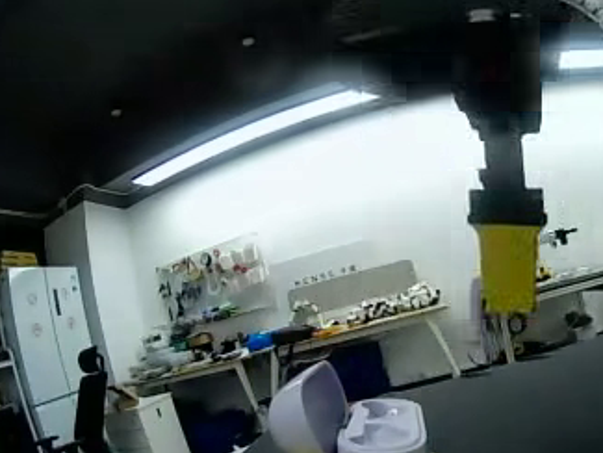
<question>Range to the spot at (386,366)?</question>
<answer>about 284.4 cm</answer>
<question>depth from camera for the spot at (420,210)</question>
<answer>about 302.5 cm</answer>
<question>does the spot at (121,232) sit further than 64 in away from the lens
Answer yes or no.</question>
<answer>yes</answer>
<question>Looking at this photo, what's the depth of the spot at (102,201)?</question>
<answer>about 375.0 cm</answer>
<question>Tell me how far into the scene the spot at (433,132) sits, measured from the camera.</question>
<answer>about 311.1 cm</answer>
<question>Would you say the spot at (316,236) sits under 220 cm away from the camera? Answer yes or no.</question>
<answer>no</answer>
